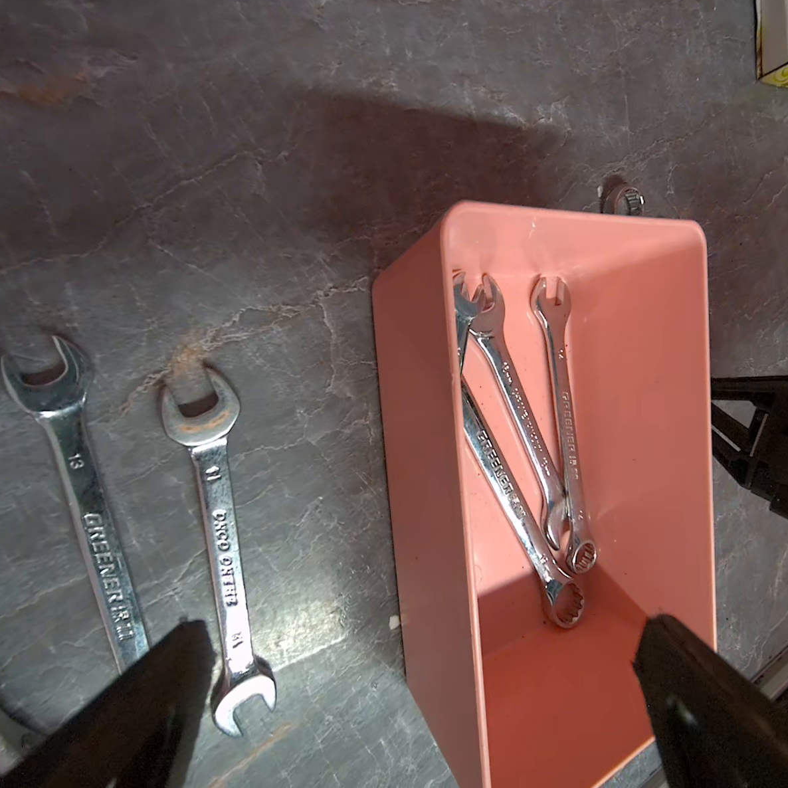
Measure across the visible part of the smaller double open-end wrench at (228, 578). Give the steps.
True span: about 12.8 cm
Edges: (197, 397), (250, 699)
Span in the image = sqrt((250 - 197)^2 + (699 - 397)^2) = 307 px
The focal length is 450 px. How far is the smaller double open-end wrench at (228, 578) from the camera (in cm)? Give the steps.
Distance = focal length * true span / span in the image = 450 * 12.8 / 307 = 18.8 cm
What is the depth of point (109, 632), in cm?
17.4
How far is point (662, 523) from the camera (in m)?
0.258
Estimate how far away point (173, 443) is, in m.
0.186
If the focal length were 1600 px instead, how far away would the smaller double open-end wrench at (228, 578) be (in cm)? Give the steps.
Distance = focal length * true span / span in the image = 1600 * 12.8 / 307 = 66.7 cm
